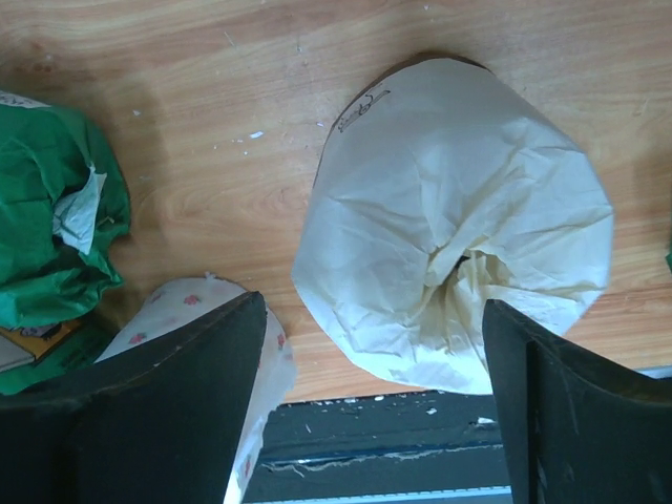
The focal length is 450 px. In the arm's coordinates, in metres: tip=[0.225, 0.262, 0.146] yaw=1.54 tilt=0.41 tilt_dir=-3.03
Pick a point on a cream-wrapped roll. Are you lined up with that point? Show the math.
Cream-wrapped roll: pixel (458, 219)
Where the gripper would land: (373, 298)
Error right in the image ≈ 0.027 m
Error up in the image ≈ 0.025 m
Image right, in the arm's axes = (cos(yaw), sin(yaw)) = (cos(1.54), sin(1.54)) = (0.031, 1.000)
Image up, in the arm's axes = (-sin(yaw), cos(yaw)) = (-1.000, 0.031)
Move = error right · image right + error up · image up = 0.027 · (0.031, 1.000) + 0.025 · (-1.000, 0.031) = (-0.024, 0.028) m
Target = tip + move = (0.225, 0.262) + (-0.024, 0.028) = (0.201, 0.290) m
Length of the move = √((-0.024)² + 0.028²) = 0.037 m
Lined up (within 0.02 m)? 0.037 ≥ 0.02, so no
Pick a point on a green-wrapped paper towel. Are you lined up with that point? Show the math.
Green-wrapped paper towel: pixel (37, 188)
Where the gripper would land: (373, 298)
Error right in the image ≈ -0.167 m
Error up in the image ≈ 0.015 m
Image right, in the arm's axes = (cos(yaw), sin(yaw)) = (cos(1.54), sin(1.54)) = (0.031, 1.000)
Image up, in the arm's axes = (-sin(yaw), cos(yaw)) = (-1.000, 0.031)
Move = error right · image right + error up · image up = -0.167 · (0.031, 1.000) + 0.015 · (-1.000, 0.031) = (-0.020, -0.167) m
Target = tip + move = (0.225, 0.262) + (-0.020, -0.167) = (0.205, 0.095) m
Length of the move = √((-0.020)² + (-0.167)²) = 0.168 m
Lined up (within 0.02 m)? 0.168 ≥ 0.02, so no
